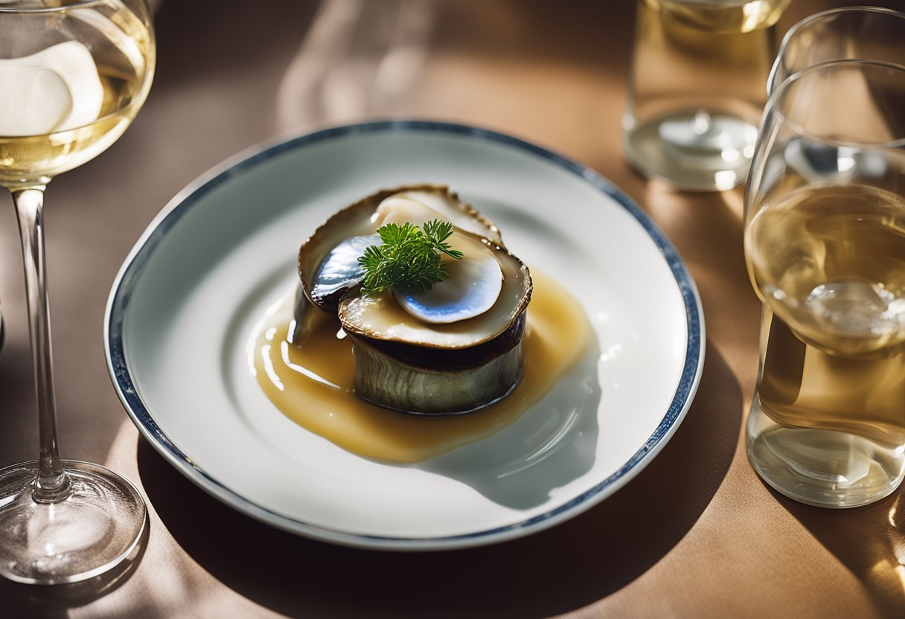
How long is the glossy sauce pool at (392, 433) please?
11.4 centimetres
Hey, how wide's the green herb sprig at (408, 257)?
3.4 centimetres
how big is the wine glass stem at (42, 343) lengthwise
10.0 centimetres
How far is the green herb sprig at (408, 257) located from the wine glass stem at (42, 343)?
13.0 centimetres
Depth of the glossy sauce pool at (392, 433) from the viewer?
51.8 centimetres
how far away is the green herb sprig at (408, 257) from the camera in this shot
52.5 centimetres
